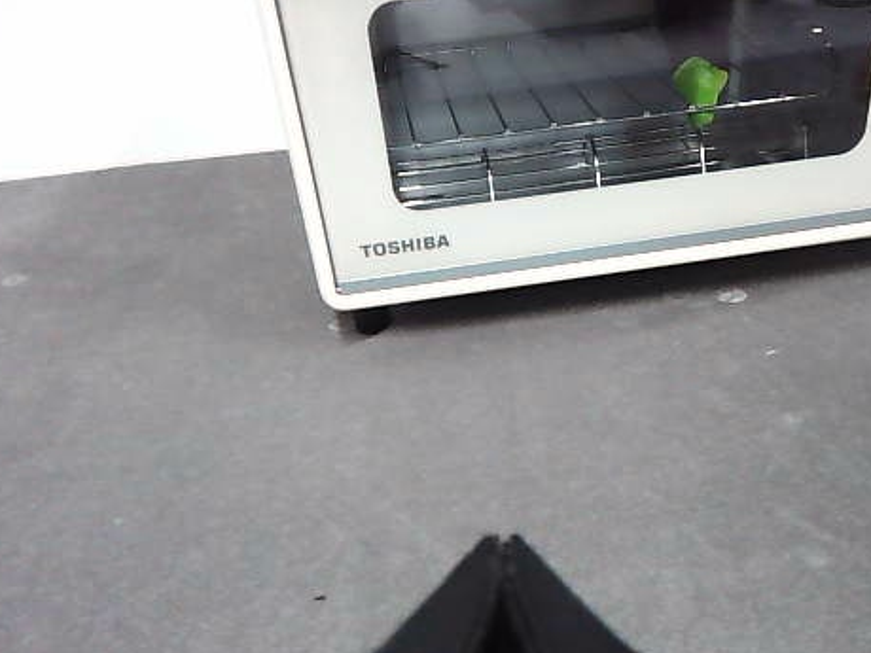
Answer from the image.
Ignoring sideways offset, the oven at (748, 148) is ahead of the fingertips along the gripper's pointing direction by 32.0 centimeters.
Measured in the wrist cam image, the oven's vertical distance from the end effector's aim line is 3.6 centimeters up.
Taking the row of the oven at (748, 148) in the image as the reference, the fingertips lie below it.
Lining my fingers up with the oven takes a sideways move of 11.7 centimeters right.
